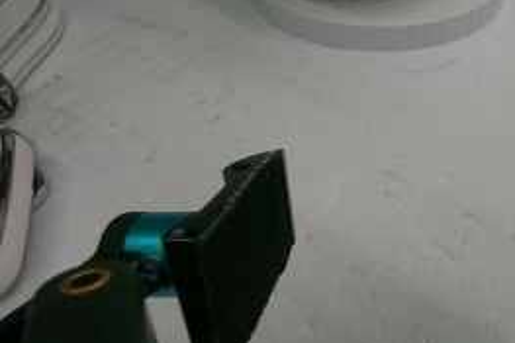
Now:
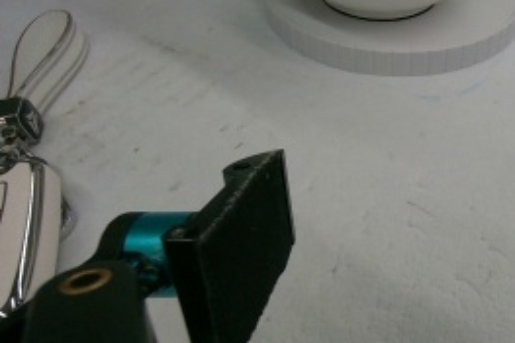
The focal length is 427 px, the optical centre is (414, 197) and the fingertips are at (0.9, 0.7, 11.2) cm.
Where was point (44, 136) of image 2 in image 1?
[18, 109]
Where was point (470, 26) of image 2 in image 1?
[453, 0]
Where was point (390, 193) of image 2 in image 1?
[367, 163]
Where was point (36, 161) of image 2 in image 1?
[8, 132]
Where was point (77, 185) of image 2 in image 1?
[51, 157]
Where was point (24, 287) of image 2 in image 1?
out of view
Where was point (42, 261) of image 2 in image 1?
[11, 228]
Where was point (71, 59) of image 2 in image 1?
[46, 34]
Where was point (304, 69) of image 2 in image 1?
[284, 45]
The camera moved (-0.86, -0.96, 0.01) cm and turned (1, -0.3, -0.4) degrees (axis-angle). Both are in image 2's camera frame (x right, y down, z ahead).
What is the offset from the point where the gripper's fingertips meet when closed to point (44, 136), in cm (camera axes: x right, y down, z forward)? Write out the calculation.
Match in image 1: (18, 109)
Lens distortion: small
Without the rotation = (18, 109) rotated by (-1, 0.3, 0.4) degrees = (24, 114)
Parallax in y = 114 - 136 = -22 px
Pixels from centre = 114 - 197 = -83 px
Depth = (focal length × move down - pixels from centre × move ahead) / parallax = (427 × (-0.96) - (-83) × 0.01) / (-22) = (-409.92 - (-0.83)) / (-22) = -409.09 / (-22) = 18.6 cm
Right of the camera ≈ -16.3 cm
Down from the camera ≈ -2.7 cm
From the fingertips = (right, down, depth) - fingertips = (-16.3, -2.7, 18.6) - (0.9, 0.7, 11.2) = (-17.2, -3.4, 7.4) cm
Between the fingers? no
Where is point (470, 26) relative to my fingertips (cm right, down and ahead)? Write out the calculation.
Match in image 1: (453, 0)
Lens distortion: small
Without the rotation = (453, 0) rotated by (-1, 0.3, 0.4) degrees = (456, 9)
Parallax in y = 9 - 26 = -17 px
Pixels from centre = 9 - 197 = -188 px
Depth = (focal length × move down - pixels from centre × move ahead) / parallax = (427 × (-0.96) - (-188) × 0.01) / (-17) = (-409.92 - (-1.88)) / (-17) = -408.04 / (-17) = 24.0 cm
Right of the camera = (x - centre x) × depth / focal length = (470 - 414) × 24.0 / 427 = 3.1 cm
Down from the camera = (y - centre y) × depth / focal length = (26 - 197) × 24.0 / 427 = -9.6 cm
From the fingertips = (right, down, depth) - fingertips = (3.1, -9.6, 24.0) - (0.9, 0.7, 11.2) = (2.2, -10.3, 12.8) cm
Between the fingers? no
